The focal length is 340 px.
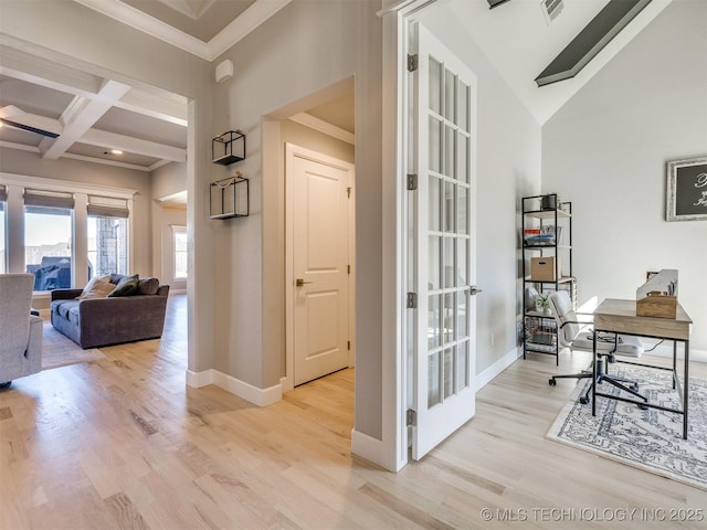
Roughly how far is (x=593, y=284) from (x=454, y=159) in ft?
11.0

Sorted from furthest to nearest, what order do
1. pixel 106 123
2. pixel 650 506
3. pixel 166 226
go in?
pixel 166 226 → pixel 106 123 → pixel 650 506

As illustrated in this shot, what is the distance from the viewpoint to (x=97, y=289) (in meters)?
5.09

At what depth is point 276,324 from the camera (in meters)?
2.73

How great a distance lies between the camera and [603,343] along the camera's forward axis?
2.76m

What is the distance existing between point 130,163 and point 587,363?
28.6ft

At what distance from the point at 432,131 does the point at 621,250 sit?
11.7 feet

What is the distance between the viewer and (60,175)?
6.51 metres

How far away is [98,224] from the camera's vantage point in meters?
7.19

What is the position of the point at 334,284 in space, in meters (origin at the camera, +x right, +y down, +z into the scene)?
(-0.19, 0.19, 3.45)

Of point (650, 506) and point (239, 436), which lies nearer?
point (650, 506)

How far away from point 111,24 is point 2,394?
3052 mm

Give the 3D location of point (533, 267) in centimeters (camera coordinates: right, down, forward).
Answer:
(203, 3, 389)

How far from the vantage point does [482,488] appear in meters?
1.69

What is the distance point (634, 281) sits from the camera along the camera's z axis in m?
4.10

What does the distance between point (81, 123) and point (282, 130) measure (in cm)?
358

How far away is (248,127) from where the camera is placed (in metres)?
2.73

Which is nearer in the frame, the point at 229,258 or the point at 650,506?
the point at 650,506

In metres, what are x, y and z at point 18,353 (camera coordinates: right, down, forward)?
(-2.91, 0.77, 2.98)

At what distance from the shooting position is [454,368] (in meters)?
2.24

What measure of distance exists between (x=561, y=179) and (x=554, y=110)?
911 mm

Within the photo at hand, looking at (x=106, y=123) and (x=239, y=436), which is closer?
(x=239, y=436)

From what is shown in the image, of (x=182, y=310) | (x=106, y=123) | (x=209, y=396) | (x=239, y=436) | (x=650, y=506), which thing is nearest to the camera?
(x=650, y=506)
